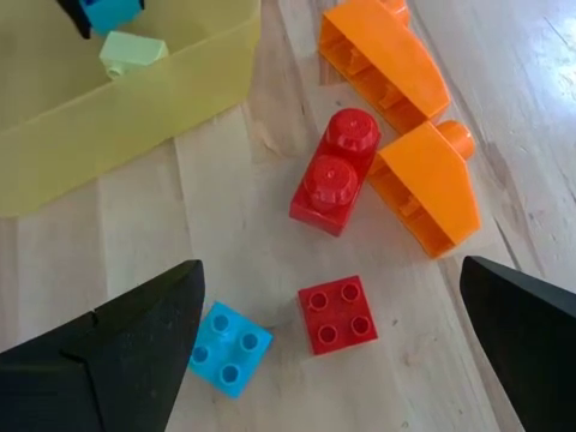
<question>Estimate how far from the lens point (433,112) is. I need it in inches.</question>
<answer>Approx. 8.5 in</answer>
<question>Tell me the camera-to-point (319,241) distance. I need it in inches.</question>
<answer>Approx. 8.7 in</answer>
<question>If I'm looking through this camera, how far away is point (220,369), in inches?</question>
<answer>Approx. 7.0 in</answer>
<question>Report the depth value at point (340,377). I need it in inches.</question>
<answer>Approx. 7.7 in</answer>
